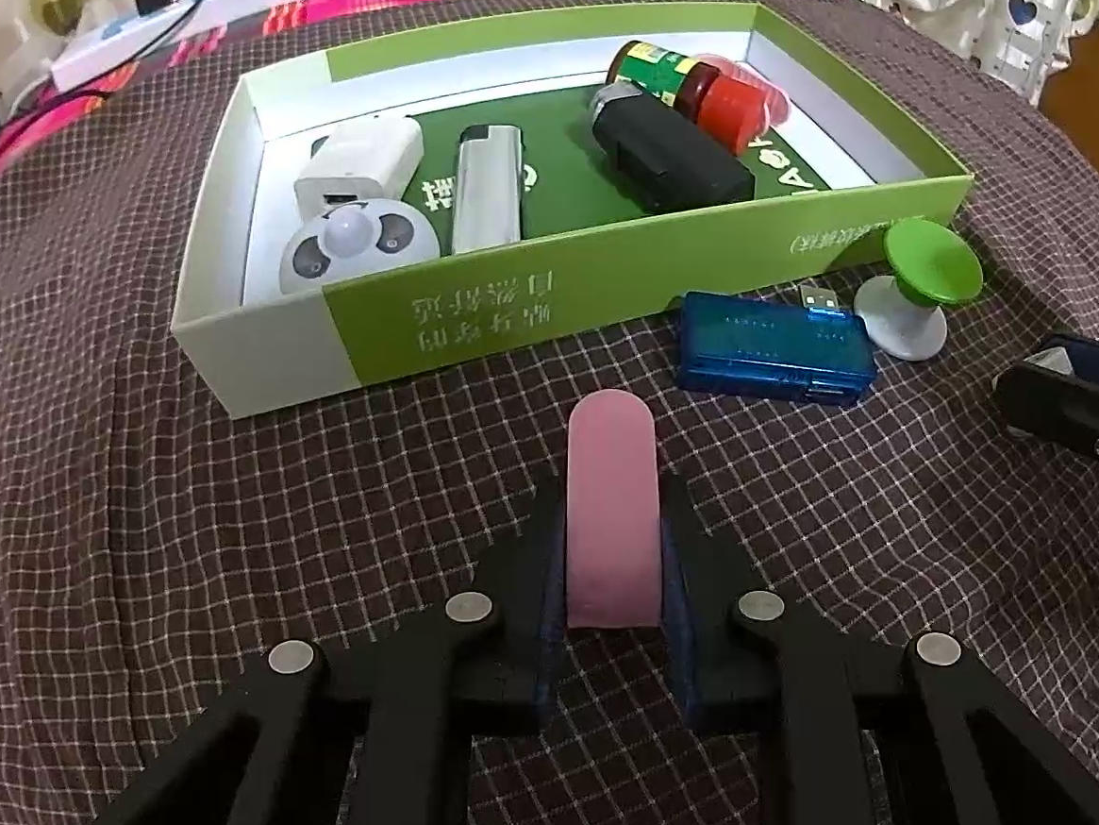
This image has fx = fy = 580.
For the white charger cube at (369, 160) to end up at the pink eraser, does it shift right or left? Right.
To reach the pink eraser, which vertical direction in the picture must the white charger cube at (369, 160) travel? Down.
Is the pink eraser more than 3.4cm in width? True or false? False.
